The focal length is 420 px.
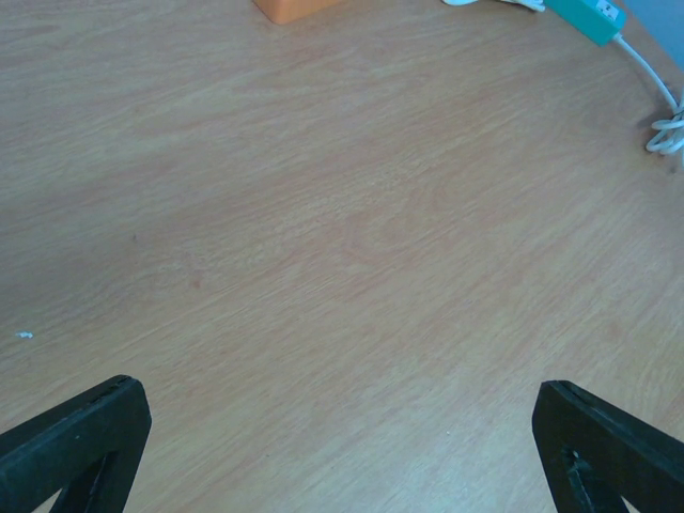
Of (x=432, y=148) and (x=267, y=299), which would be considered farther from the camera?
(x=432, y=148)

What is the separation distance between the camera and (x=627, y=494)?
0.065 m

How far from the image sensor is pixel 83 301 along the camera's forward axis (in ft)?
0.933

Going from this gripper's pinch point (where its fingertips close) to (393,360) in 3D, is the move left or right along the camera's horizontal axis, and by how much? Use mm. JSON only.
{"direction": "right", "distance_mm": 44}

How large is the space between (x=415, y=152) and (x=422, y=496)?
30.5cm

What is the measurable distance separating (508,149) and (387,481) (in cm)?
36.0

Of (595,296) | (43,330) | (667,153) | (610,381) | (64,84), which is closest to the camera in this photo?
(43,330)

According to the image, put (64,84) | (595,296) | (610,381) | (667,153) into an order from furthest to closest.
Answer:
(667,153), (595,296), (610,381), (64,84)

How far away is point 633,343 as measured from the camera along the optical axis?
417mm

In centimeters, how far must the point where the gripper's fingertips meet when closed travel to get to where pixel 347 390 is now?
23.2

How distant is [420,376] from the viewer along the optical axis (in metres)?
0.338

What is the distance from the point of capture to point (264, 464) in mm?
282

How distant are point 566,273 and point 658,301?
121mm

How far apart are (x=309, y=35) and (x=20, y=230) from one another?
32.2 cm

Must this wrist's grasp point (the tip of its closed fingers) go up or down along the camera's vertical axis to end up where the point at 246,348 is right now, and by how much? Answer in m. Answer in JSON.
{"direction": "down", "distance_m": 0.036}

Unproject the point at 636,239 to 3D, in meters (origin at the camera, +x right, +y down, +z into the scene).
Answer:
(0.341, -0.015, 0.474)

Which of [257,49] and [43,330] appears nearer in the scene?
[43,330]

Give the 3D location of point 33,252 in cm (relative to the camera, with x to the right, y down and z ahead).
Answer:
(-21.1, 0.0, 28.6)

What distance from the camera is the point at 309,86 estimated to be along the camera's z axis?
1.353 feet

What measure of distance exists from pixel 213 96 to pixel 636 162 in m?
0.515

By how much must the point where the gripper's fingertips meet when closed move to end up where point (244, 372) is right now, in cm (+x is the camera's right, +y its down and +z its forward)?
(-6.8, 5.1, 20.4)

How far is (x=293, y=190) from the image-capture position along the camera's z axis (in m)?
0.365

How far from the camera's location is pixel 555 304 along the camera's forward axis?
0.405m

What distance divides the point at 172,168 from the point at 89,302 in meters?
0.122

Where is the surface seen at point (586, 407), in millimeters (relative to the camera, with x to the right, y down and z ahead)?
(45, 28, 76)

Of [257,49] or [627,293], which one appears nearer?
[257,49]

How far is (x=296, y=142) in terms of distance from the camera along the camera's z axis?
0.384 meters
